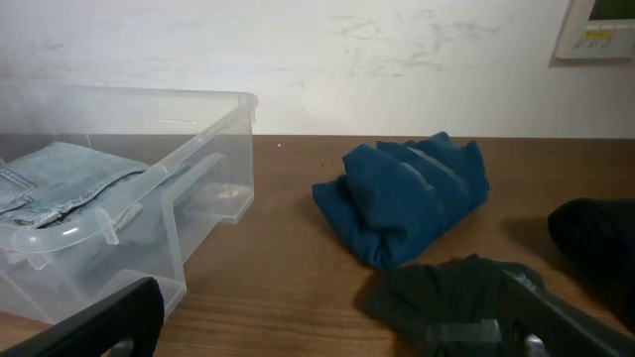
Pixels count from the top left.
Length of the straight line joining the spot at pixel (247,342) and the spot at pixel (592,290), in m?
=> 0.313 meters
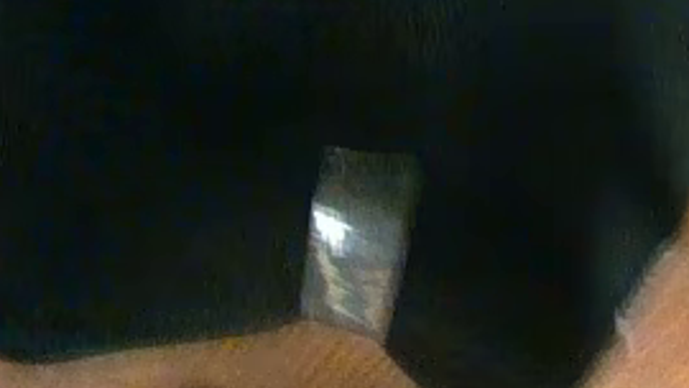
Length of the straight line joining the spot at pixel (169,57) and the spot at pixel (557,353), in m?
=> 0.098 meters
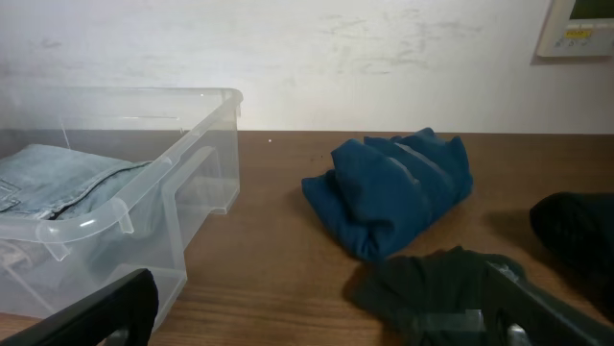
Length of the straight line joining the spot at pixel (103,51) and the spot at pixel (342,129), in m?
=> 0.481 meters
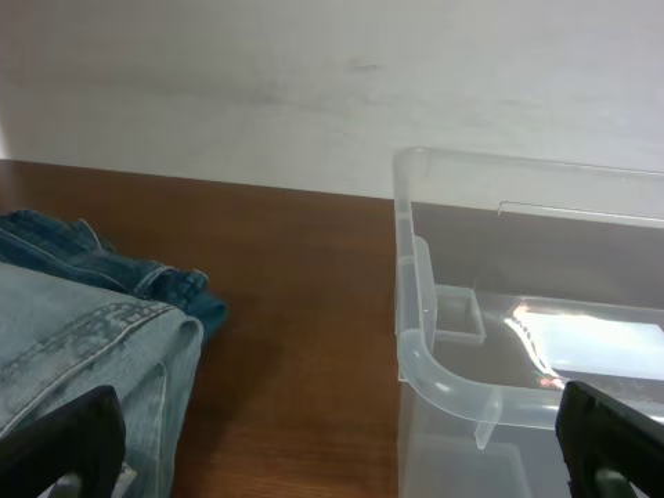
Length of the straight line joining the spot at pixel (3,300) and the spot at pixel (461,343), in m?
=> 0.325 meters
